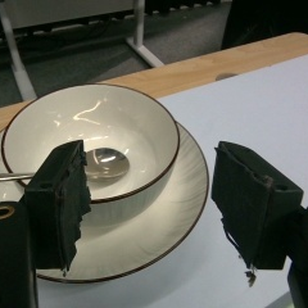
estimated depth of the point at (123, 294): 18cm
d(the point at (178, 22), the bowl at (90, 131)): 217cm
distance camera to the bowl at (90, 131): 23cm
